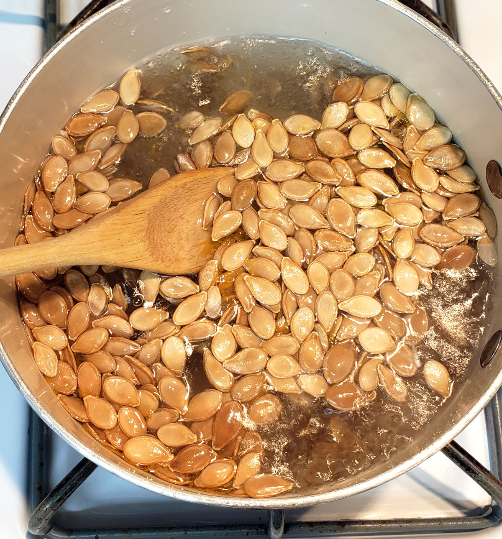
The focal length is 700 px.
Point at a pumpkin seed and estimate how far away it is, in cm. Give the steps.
Position in the image: (266, 486)
Edge pixels: (243, 486), (293, 484)
Apparent span = sqrt((293 - 243)**2 + (486 - 484)**2) = 50 px
True span ~ 1.9 cm
Distance from the camera = focal length * true span / apparent span = 700 * 1.9 / 50 = 26.6 cm
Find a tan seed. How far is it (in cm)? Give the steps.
Position in the image: (348, 397)
Edge pixels: (326, 394), (373, 398)
Apparent span = sqrt((373 - 326)**2 + (398 - 394)**2) = 47 px
True span ~ 1.9 cm
Distance from the camera = focal length * true span / apparent span = 700 * 1.9 / 47 = 28.3 cm
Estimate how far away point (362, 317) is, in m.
0.287
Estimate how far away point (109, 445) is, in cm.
27.1
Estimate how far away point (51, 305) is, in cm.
28.3
